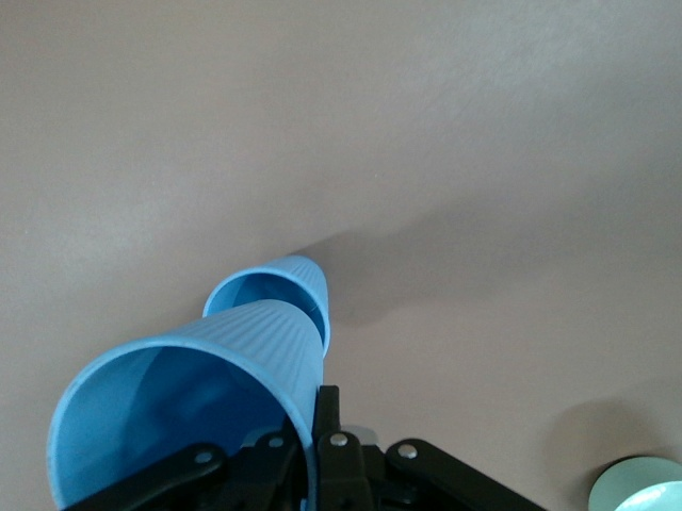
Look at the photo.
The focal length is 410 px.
- Is the surface at (374, 472) nearer to the camera than the carried cup located at (187, 399), or the other way round? Reply in plain English.
- The closer one is the surface at (374, 472).
- the depth at the surface at (214, 342)? Reply in plain English.
- It's about 12.4 cm away.
- Find the distance between the surface at (59, 382) and the camera. Reply in plain English.
- Its depth is about 39.8 cm.
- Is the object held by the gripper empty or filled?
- It appears empty.
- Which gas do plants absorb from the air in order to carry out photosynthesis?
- Plants absorb carbon dioxide in order to carry out photosynthesis.
- Depth estimate for the surface at (488, 280), please. Reply in plain English.
- The camera is 34.9 cm from the surface at (488, 280).
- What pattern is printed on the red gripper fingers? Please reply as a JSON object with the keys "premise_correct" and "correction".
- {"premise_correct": false, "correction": "The gripper fingers are black, not red, and no printed pattern is visible on them."}
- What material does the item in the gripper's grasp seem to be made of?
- It seems to be made of plastic.
